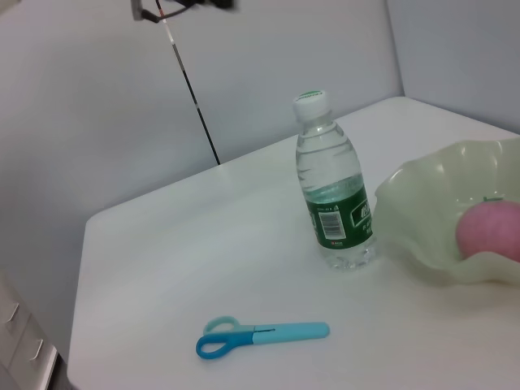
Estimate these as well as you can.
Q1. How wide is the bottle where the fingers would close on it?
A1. About 5.8 cm.

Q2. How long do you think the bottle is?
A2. Around 17.9 cm long.

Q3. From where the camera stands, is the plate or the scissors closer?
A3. It's the scissors.

